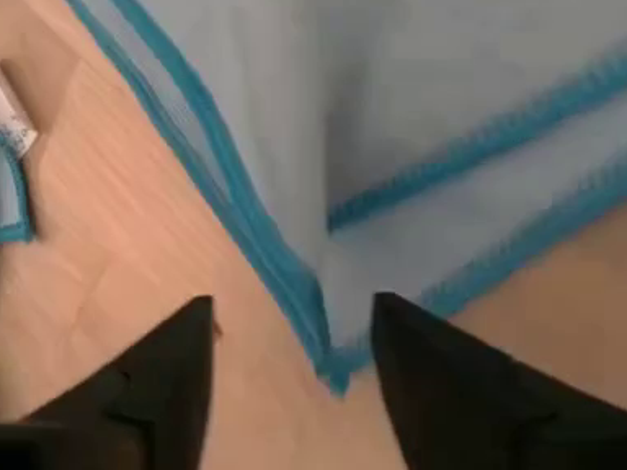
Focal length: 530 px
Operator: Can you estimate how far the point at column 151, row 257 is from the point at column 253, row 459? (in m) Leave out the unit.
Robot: 0.069
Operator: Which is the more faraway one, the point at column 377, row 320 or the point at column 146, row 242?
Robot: point at column 146, row 242
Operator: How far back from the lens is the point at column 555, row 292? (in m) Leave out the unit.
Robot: 0.114
